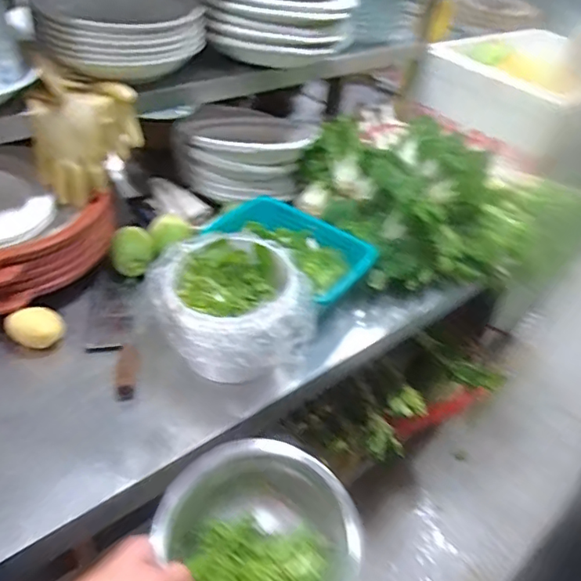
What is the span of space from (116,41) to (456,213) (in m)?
0.766

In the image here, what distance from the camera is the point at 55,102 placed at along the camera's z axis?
0.924m

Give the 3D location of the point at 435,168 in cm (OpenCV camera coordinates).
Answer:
(33.4, -28.0, 125.2)

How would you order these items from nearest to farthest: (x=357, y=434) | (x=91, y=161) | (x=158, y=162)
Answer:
(x=91, y=161)
(x=357, y=434)
(x=158, y=162)

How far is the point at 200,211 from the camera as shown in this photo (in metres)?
1.198

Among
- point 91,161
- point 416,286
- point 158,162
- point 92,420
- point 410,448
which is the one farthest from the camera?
point 410,448

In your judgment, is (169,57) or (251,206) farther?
(251,206)

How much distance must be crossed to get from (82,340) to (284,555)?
1.920ft

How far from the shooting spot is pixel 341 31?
1130mm

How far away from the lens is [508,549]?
5.244 ft

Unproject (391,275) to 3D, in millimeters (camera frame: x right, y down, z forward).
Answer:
(202, -31, 1094)

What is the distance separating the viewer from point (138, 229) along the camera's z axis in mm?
1086

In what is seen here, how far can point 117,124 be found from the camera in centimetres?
97.9

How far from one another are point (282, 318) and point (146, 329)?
0.296 meters

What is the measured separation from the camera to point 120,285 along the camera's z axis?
1033mm

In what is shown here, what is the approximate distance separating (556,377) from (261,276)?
215.1cm

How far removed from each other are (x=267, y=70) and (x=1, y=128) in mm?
560

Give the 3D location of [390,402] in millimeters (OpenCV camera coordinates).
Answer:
(229, 256, 1247)

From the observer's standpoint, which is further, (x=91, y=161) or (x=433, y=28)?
(x=433, y=28)

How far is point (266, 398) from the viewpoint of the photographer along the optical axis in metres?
0.886

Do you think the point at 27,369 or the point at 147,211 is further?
the point at 147,211

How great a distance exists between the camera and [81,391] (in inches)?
33.84

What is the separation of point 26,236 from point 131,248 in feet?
0.610
